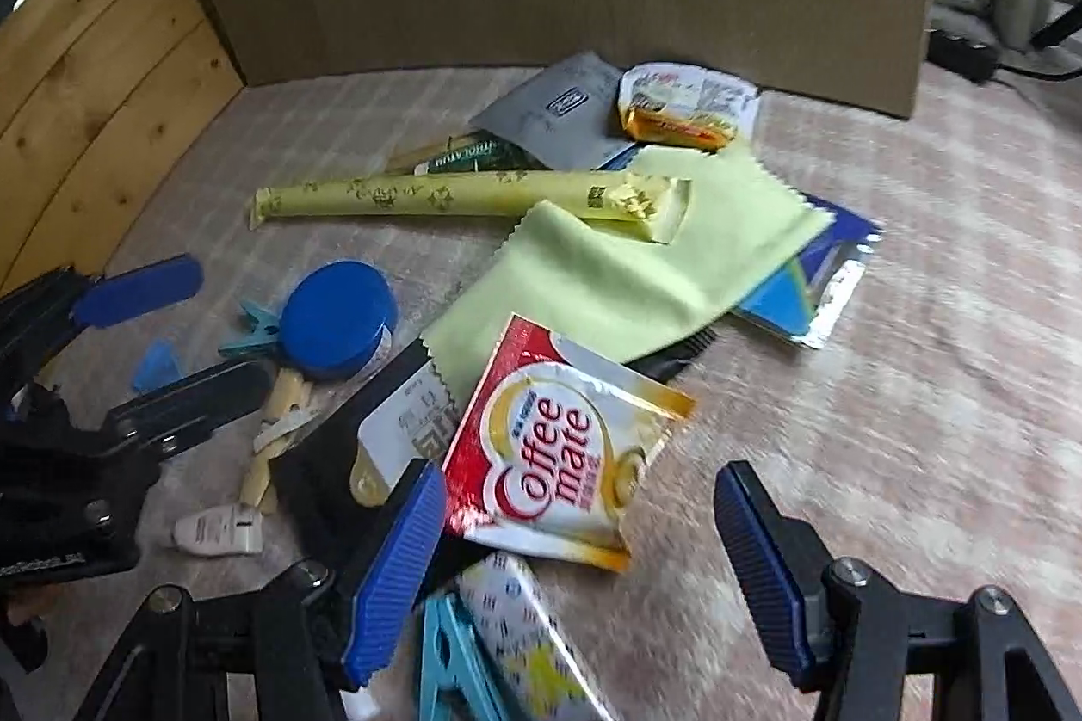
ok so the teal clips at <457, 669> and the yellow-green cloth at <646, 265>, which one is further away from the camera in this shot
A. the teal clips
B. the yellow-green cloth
B

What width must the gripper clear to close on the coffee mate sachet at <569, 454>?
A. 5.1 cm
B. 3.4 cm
A

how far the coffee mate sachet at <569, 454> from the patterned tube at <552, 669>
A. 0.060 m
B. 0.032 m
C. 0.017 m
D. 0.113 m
A

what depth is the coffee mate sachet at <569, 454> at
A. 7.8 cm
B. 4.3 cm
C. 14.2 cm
C

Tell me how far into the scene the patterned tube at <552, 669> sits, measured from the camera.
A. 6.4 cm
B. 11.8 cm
B

